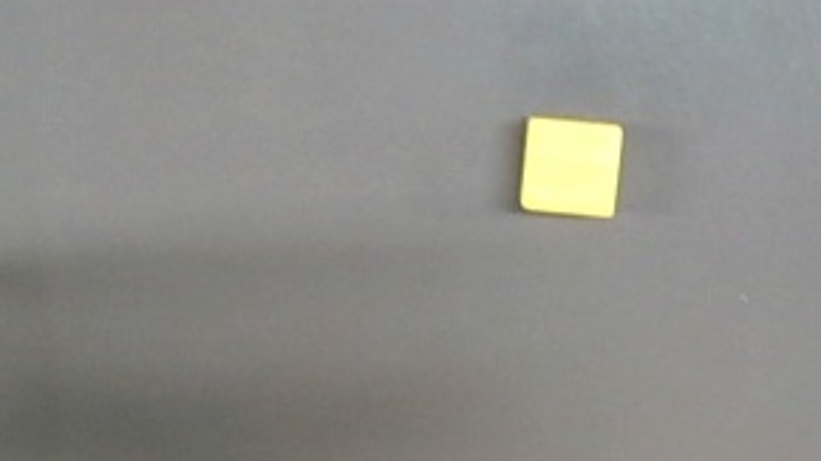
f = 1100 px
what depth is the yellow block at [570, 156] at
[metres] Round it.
0.58 metres
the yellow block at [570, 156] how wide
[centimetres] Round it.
5 centimetres
